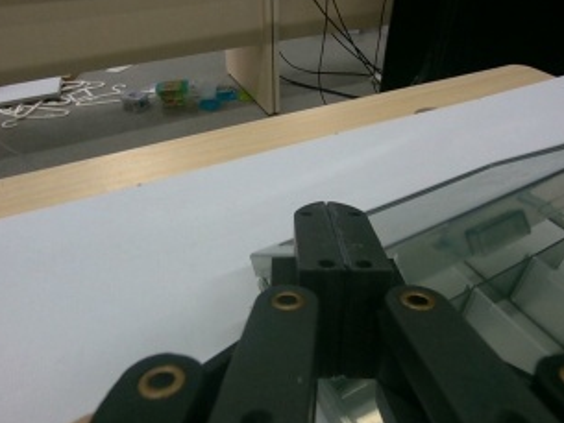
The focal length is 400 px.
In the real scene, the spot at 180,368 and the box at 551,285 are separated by 9.1 in, point to point.
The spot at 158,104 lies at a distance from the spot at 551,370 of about 81.0 in.
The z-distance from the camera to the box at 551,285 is 8.6 in.
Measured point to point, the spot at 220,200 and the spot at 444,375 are 11.6 in apart.
